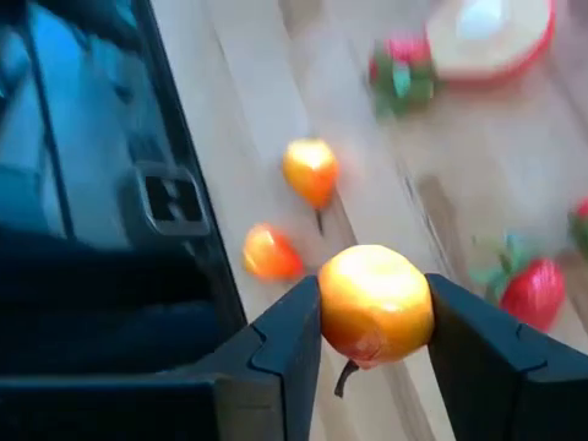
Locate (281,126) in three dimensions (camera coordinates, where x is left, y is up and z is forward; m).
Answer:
(0.008, 0.061, 0.262)

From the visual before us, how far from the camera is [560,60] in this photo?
0.174 meters

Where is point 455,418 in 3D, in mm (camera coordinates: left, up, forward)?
(-34, -41, 79)

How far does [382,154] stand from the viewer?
0.726 feet

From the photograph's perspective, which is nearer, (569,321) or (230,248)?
(569,321)

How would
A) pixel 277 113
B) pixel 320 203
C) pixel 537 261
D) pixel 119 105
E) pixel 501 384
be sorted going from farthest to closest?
pixel 119 105 > pixel 277 113 > pixel 320 203 > pixel 537 261 > pixel 501 384

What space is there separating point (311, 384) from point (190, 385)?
0.055 m

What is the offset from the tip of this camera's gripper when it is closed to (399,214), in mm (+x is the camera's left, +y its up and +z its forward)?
(-35, 22, 106)

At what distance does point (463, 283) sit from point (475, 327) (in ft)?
0.443

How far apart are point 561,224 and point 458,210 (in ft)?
0.156

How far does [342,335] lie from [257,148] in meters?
0.199

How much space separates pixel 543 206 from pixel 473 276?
0.047 m

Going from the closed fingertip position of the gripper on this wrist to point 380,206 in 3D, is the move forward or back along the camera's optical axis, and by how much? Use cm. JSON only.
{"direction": "forward", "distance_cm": 11.3}

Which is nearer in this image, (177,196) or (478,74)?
(478,74)

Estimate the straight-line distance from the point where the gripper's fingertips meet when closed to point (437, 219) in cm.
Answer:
11.0

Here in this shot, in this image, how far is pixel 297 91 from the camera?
257 millimetres

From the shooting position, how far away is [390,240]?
0.216 m

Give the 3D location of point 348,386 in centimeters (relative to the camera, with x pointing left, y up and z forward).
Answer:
(-3.2, -9.5, 22.4)

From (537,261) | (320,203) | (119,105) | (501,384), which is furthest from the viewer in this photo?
(119,105)

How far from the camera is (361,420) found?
21.9 cm

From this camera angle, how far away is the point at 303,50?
10.11 inches

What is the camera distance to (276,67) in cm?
26.8

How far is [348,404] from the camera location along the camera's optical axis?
0.223 m

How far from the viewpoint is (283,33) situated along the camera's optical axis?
266 mm

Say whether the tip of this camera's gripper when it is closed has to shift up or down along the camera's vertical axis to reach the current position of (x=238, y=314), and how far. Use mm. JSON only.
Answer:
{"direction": "down", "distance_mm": 44}

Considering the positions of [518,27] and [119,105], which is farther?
[119,105]
